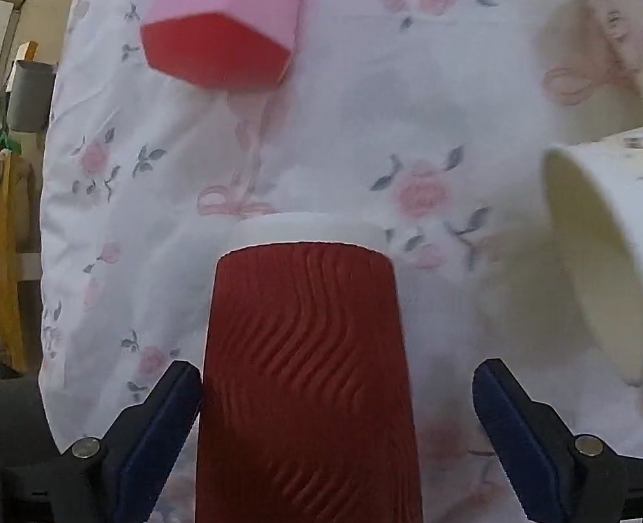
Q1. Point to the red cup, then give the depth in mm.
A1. (x=312, y=438), 94mm

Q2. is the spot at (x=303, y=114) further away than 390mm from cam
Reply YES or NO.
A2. NO

